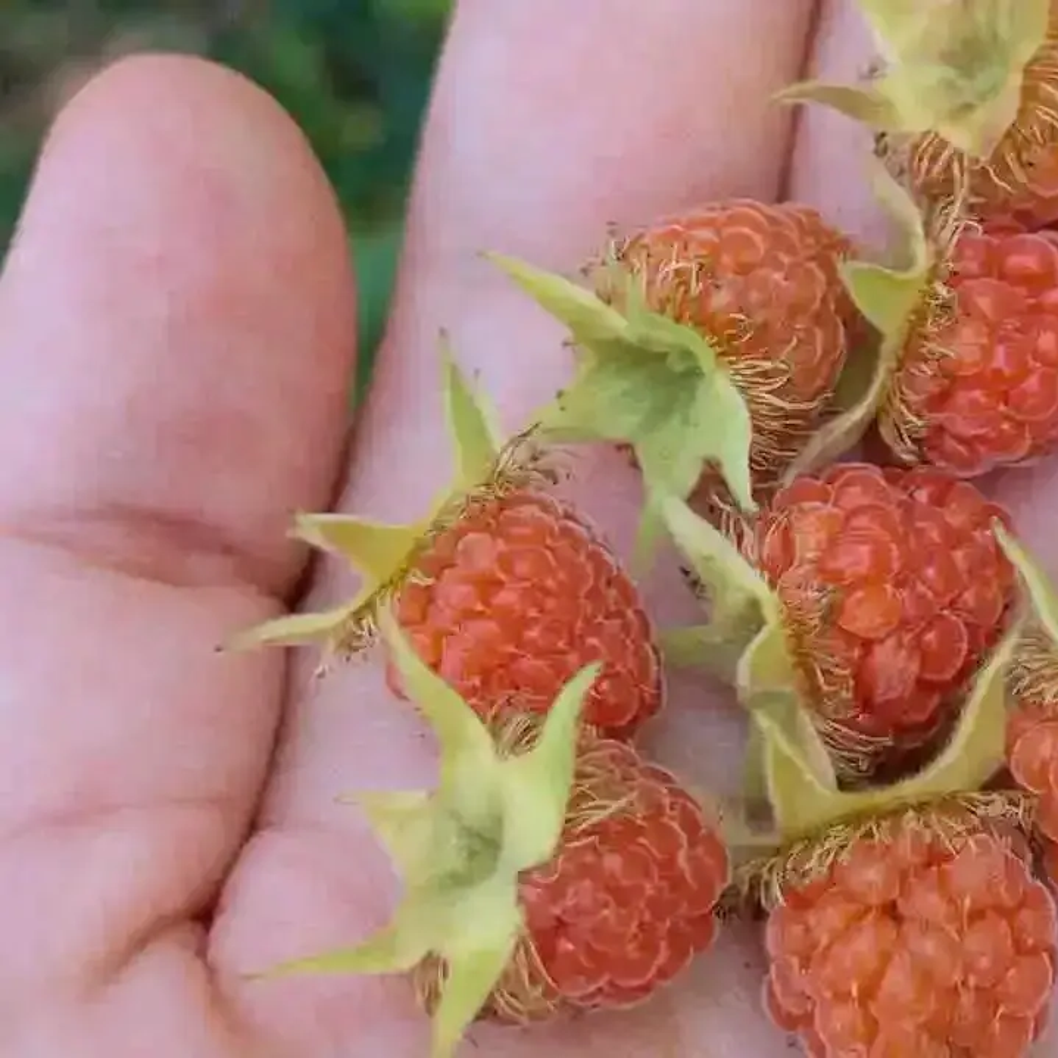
> Is the wild berry fruit at (x=495, y=583) small enough across to fit a 3 centimetres opening?
yes
> Checking: how far is the orange berry at (x=617, y=893) from the wild berry fruit at (x=495, y=583)? Give it in cm.
2 centimetres
> How far does the orange berry at (x=617, y=893) lie from the point of view of this shot? Give it in cm.
14 centimetres
> Find the depth of the wild berry fruit at (x=495, y=583). Give it in cm.
15 centimetres
